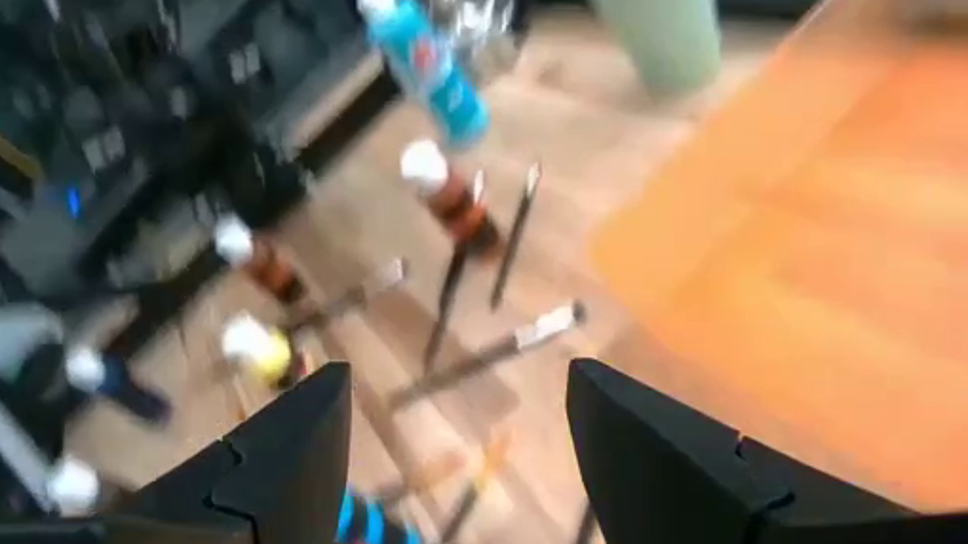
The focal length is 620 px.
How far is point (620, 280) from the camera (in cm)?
34.0
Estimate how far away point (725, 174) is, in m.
0.348
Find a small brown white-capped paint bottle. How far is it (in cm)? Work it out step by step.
Location: (250, 253)
Edge pixels: (215, 227), (303, 294)
Span in the image = sqrt((303 - 215)^2 + (294 - 227)^2) = 111 px
Actual span ≈ 10.4 cm
Distance from the camera = focal length * actual span / span in the image = 620 * 10.4 / 111 = 58.1 cm
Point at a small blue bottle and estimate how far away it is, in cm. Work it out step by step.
Location: (423, 63)
Edge pixels: (396, 75), (446, 40)
Span in the image = sqrt((446 - 396)^2 + (75 - 40)^2) = 61 px
Actual span ≈ 5.3 cm
Distance from the camera = focal length * actual span / span in the image = 620 * 5.3 / 61 = 53.9 cm
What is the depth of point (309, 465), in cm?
7.6
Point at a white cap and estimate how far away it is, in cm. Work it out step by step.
Location: (423, 162)
Edge pixels: (425, 139), (425, 193)
Span in the image = 193 - 139 = 54 px
Actual span ≈ 3.7 cm
Distance from the camera = focal length * actual span / span in the image = 620 * 3.7 / 54 = 42.5 cm
